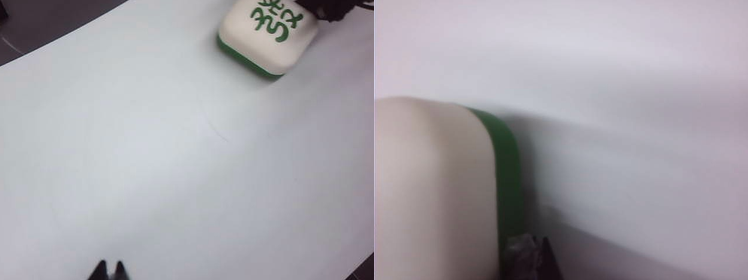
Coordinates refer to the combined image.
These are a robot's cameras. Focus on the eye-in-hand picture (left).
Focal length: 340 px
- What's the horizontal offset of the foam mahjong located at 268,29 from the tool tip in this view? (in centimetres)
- Right: 15.8 cm
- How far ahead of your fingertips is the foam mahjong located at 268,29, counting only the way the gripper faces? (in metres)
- ~0.365 m
